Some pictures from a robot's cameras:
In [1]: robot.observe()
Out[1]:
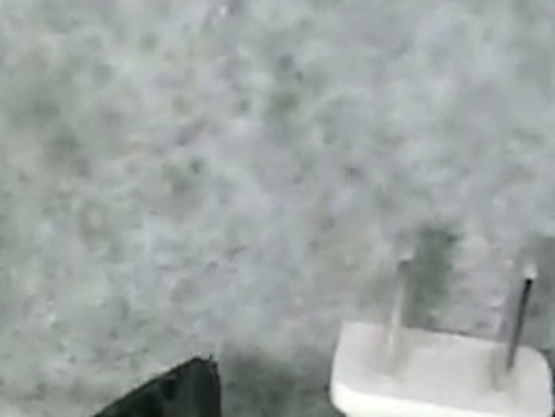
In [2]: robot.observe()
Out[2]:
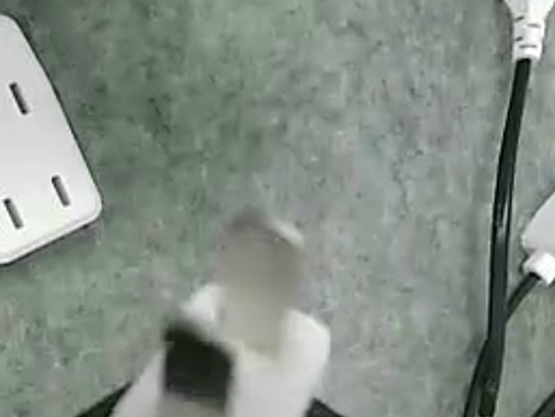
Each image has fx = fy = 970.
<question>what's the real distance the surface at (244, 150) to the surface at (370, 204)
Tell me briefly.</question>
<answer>It's about 5 centimeters.</answer>
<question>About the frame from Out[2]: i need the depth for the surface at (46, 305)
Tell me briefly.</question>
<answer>24 centimeters.</answer>
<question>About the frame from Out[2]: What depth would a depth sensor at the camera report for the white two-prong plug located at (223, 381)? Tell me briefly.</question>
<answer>It's roughly 11 centimeters from the lens.</answer>
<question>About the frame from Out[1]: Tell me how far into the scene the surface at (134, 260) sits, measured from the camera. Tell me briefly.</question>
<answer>It's 12 centimeters away.</answer>
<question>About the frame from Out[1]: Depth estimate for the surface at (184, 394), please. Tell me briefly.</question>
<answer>Estimated at 11 centimeters.</answer>
